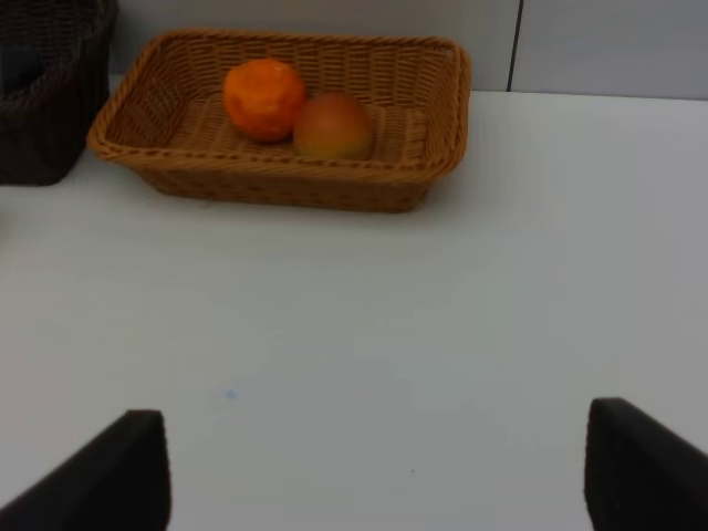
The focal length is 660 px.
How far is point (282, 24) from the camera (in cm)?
65.9
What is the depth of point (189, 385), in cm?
45.2
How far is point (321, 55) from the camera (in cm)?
63.5
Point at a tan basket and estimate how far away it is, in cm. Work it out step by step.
Position in the image: (288, 183)
Edge pixels: (98, 114), (468, 126)
Apparent size = sqrt((468 - 98)**2 + (126 - 114)**2) = 370 px
Actual size ~ 30.1 cm
Distance = focal length * actual size / apparent size = 660 * 30.1 / 370 = 53.7 cm
